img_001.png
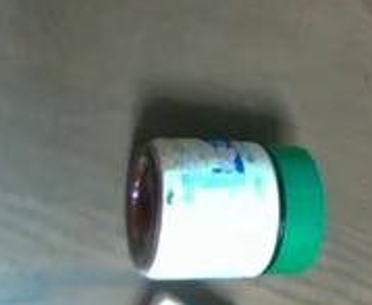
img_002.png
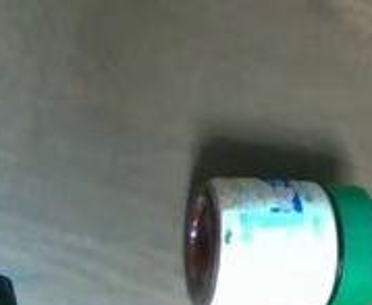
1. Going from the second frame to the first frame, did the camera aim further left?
No
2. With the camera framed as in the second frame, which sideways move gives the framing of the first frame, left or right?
Right
